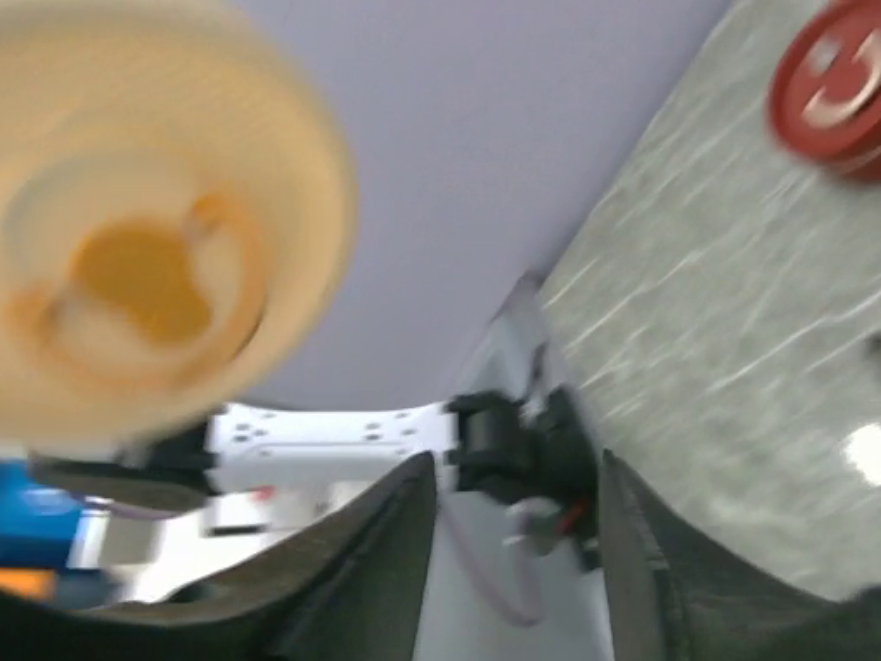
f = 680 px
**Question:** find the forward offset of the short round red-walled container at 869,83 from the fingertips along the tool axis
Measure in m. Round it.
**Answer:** 0.34 m

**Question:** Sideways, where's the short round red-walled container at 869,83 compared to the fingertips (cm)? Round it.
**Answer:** Right by 21 cm

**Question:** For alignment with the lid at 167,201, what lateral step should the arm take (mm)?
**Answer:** Left by 79 mm

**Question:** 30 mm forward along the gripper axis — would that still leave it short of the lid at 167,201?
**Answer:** Yes

